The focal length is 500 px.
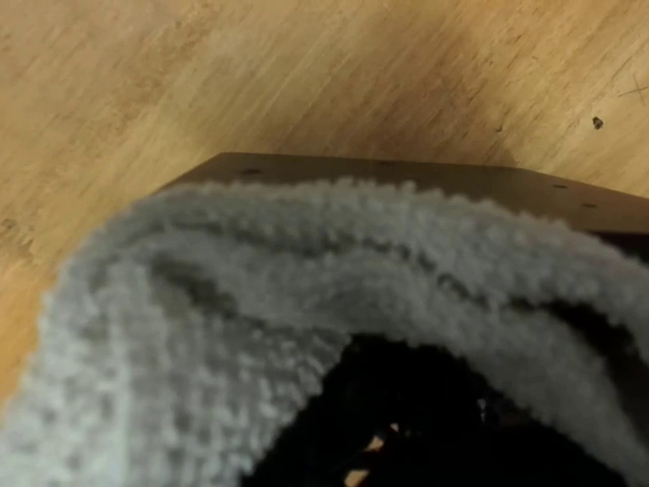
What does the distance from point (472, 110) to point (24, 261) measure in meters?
0.21

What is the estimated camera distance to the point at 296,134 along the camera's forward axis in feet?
0.72

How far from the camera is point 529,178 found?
19.9 centimetres

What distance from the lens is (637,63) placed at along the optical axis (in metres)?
0.22

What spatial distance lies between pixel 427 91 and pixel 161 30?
0.372 feet

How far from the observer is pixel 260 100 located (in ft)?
0.70

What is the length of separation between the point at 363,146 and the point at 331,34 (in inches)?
1.91

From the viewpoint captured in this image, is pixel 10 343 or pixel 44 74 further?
pixel 10 343

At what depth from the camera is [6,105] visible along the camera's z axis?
20.9 centimetres

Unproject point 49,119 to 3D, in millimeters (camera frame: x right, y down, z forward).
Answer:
(-112, -51, 211)

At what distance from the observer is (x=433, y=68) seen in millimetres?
216

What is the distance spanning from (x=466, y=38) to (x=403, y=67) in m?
0.03

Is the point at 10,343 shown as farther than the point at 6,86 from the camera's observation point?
Yes

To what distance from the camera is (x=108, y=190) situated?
22.0 cm

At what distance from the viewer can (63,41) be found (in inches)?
8.03

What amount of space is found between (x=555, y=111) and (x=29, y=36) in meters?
0.22

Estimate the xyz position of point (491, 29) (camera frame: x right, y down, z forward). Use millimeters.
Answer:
(73, -94, 213)

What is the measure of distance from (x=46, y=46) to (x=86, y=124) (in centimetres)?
3.2

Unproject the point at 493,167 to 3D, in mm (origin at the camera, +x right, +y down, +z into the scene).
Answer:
(78, -35, 224)

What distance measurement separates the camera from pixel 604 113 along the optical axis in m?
0.23
